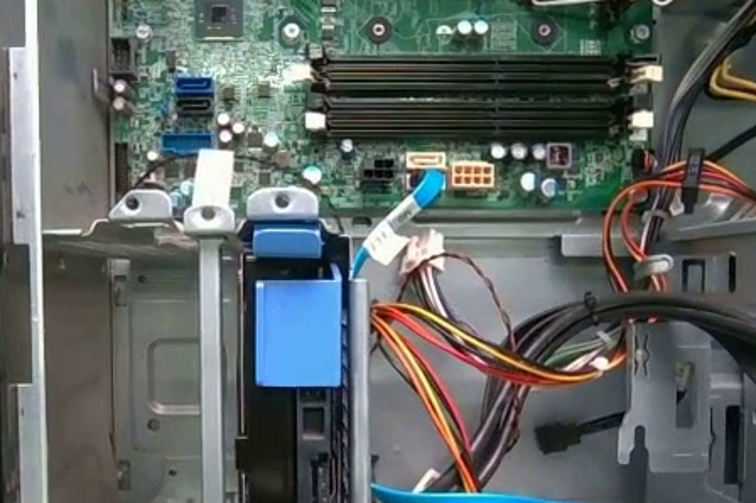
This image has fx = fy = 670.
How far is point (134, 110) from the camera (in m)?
0.30
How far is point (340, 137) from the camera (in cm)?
29.6
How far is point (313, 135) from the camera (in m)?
0.30
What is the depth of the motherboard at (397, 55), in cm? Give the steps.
Actual span ≈ 23.6 cm
Edges: (110, 55), (648, 55)
Span in pixels = 648 − 110 = 538 px
Depth = focal length × actual span / span in pixels = 670 × 23.6 / 538 = 29.4 cm
